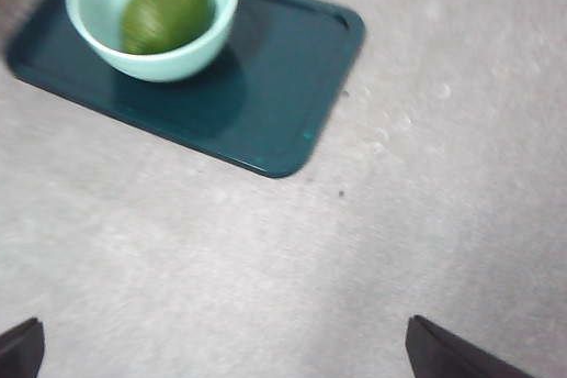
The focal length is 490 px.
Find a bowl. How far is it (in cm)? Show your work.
Position in the image: (102, 28)
Opposite edges: (69, 17), (234, 17)
Size in the image = 234 - 69 = 165 px
Physical size ≈ 11.2 cm
Distance = focal length · physical size / size in the image = 490 · 11.2 / 165 = 33.3 cm
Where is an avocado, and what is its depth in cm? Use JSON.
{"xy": [166, 10], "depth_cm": 35.1}
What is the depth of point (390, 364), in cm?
30.6
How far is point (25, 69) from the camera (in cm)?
40.8
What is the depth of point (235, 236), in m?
0.35
